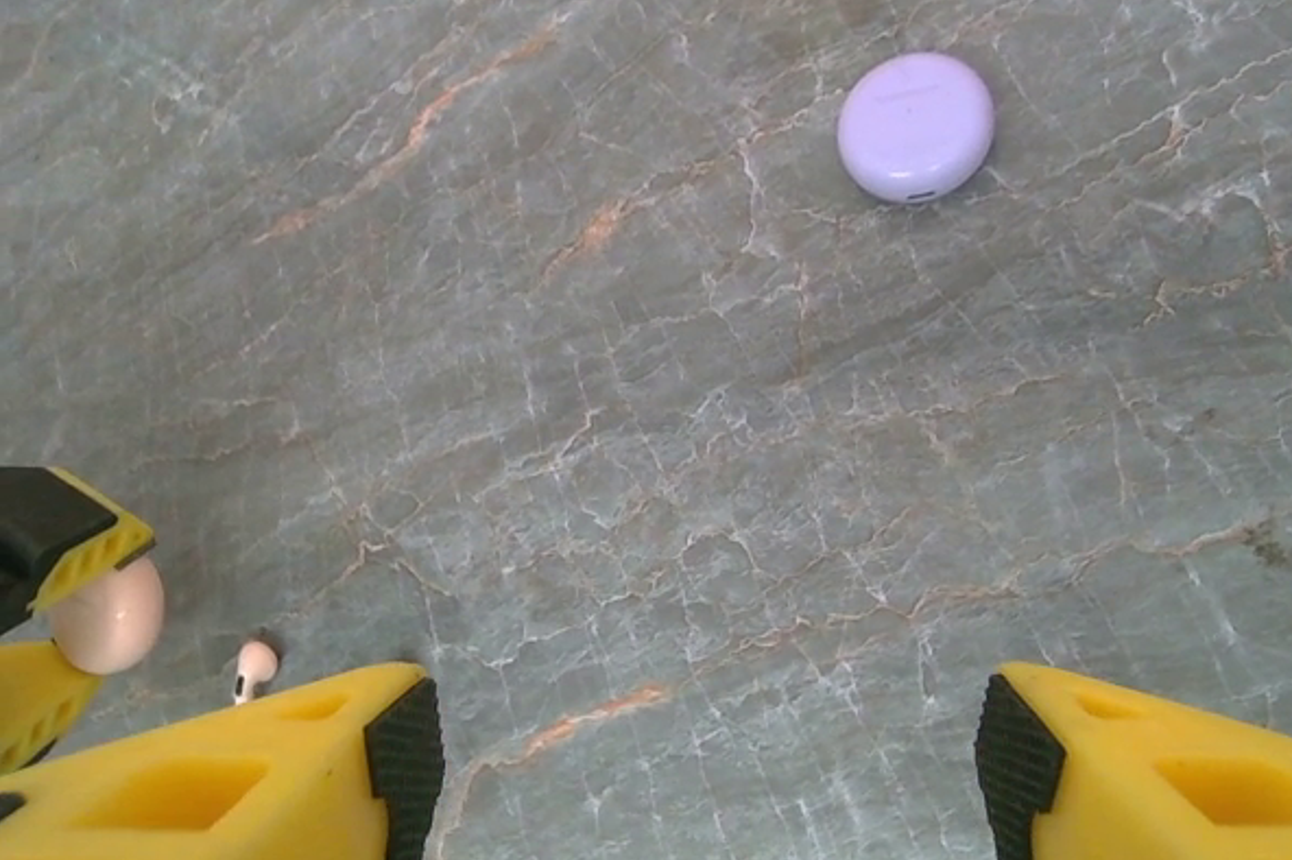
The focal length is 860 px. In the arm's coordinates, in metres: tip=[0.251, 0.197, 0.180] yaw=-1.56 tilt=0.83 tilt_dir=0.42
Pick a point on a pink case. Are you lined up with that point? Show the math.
Pink case: pixel (108, 612)
Where the gripper would land if lowered straight down: (938, 662)
Error right in the picture ≈ -0.271 m
Error up in the picture ≈ 0.013 m
Picture right, in the arm's axes = (cos(yaw), sin(yaw)) = (cos(-1.56), sin(-1.56)) = (0.011, -1.000)
Picture up, in the arm's axes = (-sin(yaw), cos(yaw)) = (1.000, 0.011)
Move = error right · picture right + error up · picture up = -0.271 · (0.011, -1.000) + 0.013 · (1.000, 0.011) = (0.010, 0.271) m
New position = tip + move = (0.251, 0.197) + (0.010, 0.271) = (0.261, 0.468) m
Length of the move = √(0.010² + 0.271²) = 0.271 m
Lined up (within 0.02 m)? 0.271 ≥ 0.02, so no
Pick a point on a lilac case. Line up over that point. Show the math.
Lilac case: pixel (917, 125)
Where the gripper would land if lowered straight down: (938, 662)
Error right in the picture ≈ 0.009 m (measured parallel to the ground, though from here the point appears left of the landing spot)
Error up in the picture ≈ 0.160 m
Picture right, in the arm's axes = (cos(yaw), sin(yaw)) = (cos(-1.56), sin(-1.56)) = (0.011, -1.000)
Picture up, in the arm's axes = (-sin(yaw), cos(yaw)) = (1.000, 0.011)
Move = error right · picture right + error up · picture up = 0.009 · (0.011, -1.000) + 0.160 · (1.000, 0.011) = (0.160, -0.007) m
New position = tip + move = (0.251, 0.197) + (0.160, -0.007) = (0.411, 0.190) m
Length of the move = √(0.160² + (-0.007)²) = 0.160 m
Lined up before moving (within 0.02 m)? 0.160 ≥ 0.02, so no
